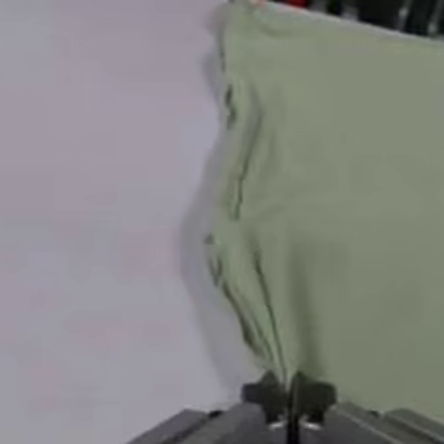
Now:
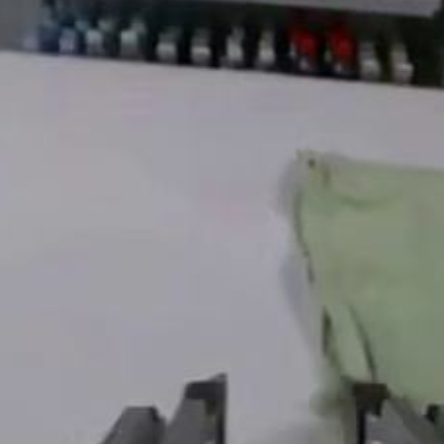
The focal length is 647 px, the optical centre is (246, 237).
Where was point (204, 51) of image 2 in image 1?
out of view
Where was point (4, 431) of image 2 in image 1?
out of view
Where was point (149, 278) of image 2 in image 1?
[15, 156]
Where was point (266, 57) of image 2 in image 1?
out of view
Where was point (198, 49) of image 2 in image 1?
out of view
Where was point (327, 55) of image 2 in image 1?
hidden
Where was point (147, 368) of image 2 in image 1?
out of view
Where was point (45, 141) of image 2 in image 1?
out of view
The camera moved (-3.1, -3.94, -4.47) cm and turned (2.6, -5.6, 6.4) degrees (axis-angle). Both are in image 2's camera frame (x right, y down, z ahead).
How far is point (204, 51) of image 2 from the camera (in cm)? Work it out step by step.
In image 1: out of view, so can't triangulate
Estimated depth ~ 139.4 cm
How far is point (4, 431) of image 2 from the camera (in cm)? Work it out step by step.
In image 1: out of view, so can't triangulate
Estimated depth ~ 29.3 cm
